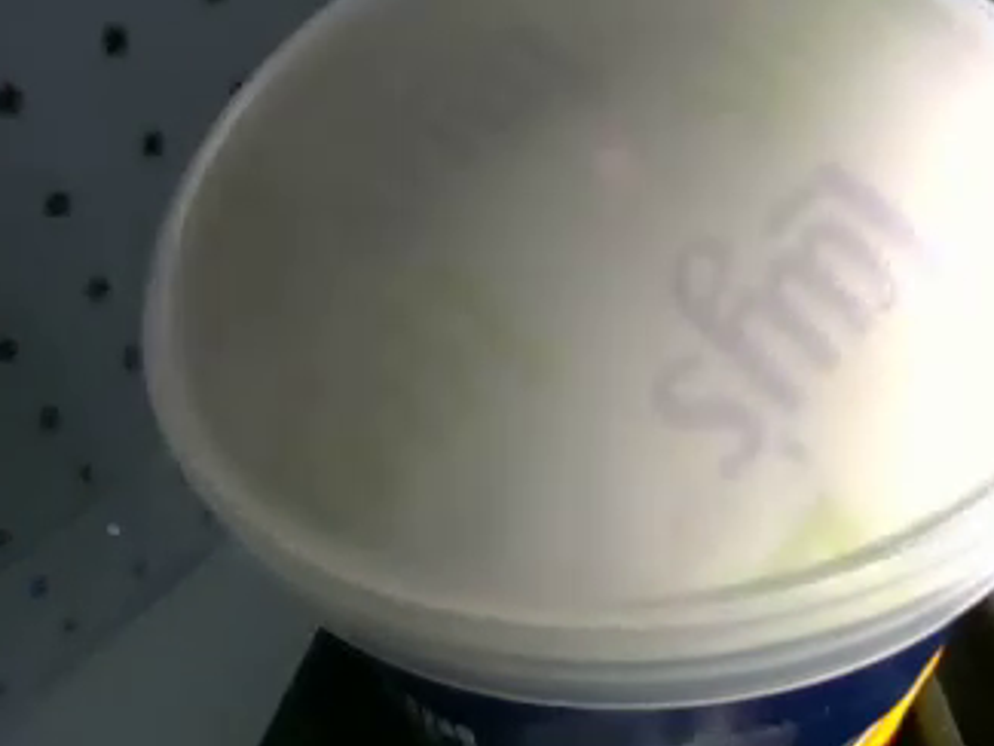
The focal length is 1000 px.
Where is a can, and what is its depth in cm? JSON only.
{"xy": [646, 322], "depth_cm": 6.4}
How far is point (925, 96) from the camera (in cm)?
7.1
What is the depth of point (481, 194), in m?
0.070
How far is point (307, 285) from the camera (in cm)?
7.0
